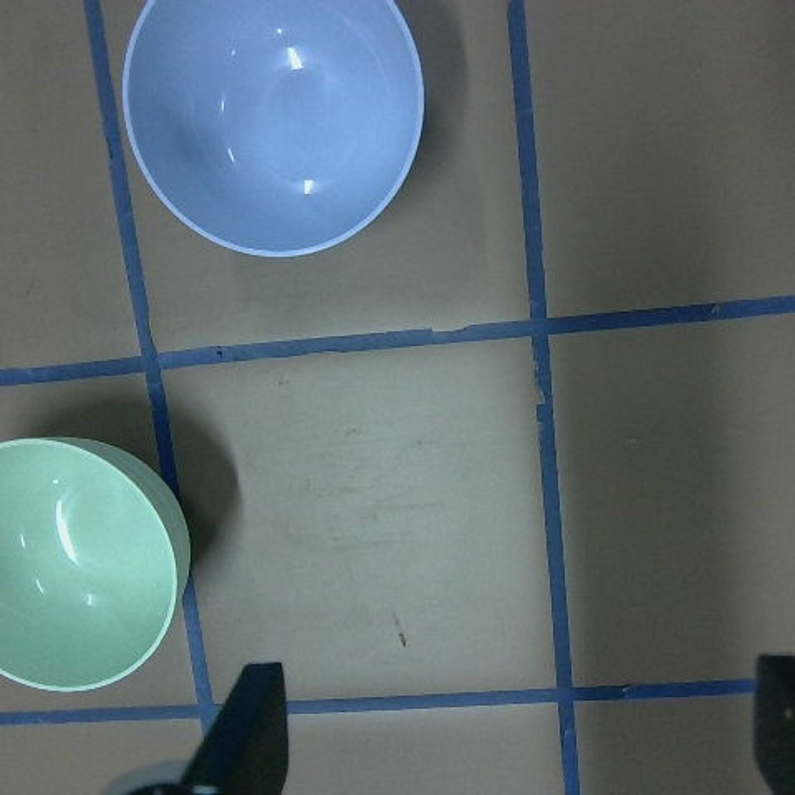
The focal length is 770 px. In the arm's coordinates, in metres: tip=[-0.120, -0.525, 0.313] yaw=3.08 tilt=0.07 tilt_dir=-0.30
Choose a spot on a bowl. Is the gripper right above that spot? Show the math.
Bowl: at (275, 111)
Going straight down, the gripper lands at: (513, 444)
Gap right in the image ≈ -0.132 m
Gap up in the image ≈ 0.195 m
Image right, in the arm's axes = (cos(yaw), sin(yaw)) = (cos(3.08), sin(3.08)) = (-0.998, 0.062)
Image up, in the arm's axes = (-sin(yaw), cos(yaw)) = (-0.062, -0.998)
Move = gap right × image right + gap up × image up = -0.132 × (-0.998, 0.062) + 0.195 × (-0.062, -0.998) = (0.120, -0.203) m
New position = tip + move = (-0.120, -0.525) + (0.120, -0.203) = (0.000, -0.728) m
Length of the move = √(0.120² + (-0.203)²) = 0.236 m
Lined up (within 0.02 m)? 0.236 ≥ 0.02, so no
